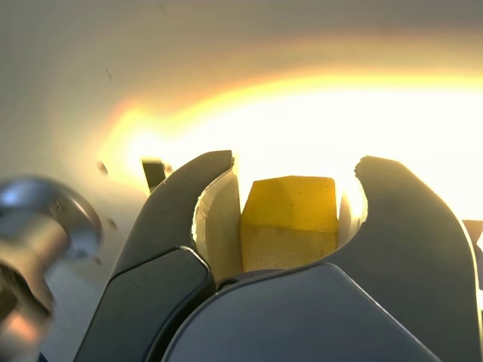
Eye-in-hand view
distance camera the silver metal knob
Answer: 279 millimetres
